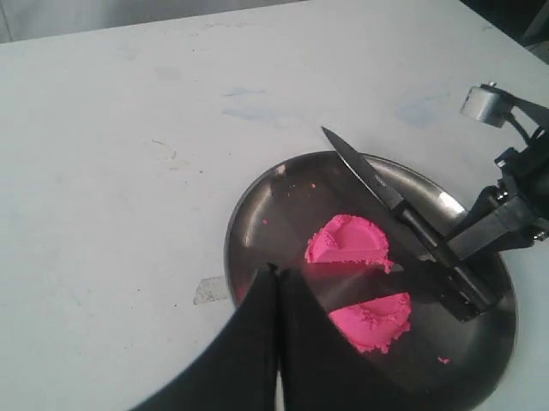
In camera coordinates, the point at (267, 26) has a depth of 0.633 m.
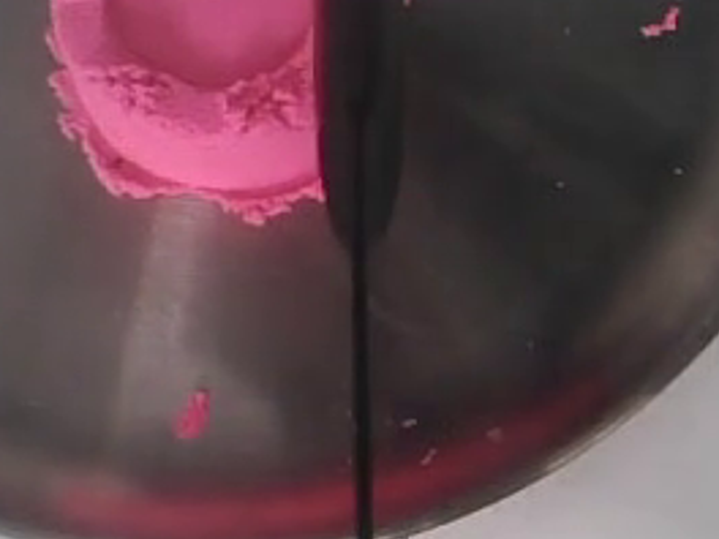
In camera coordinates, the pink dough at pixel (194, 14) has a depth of 0.254 m.
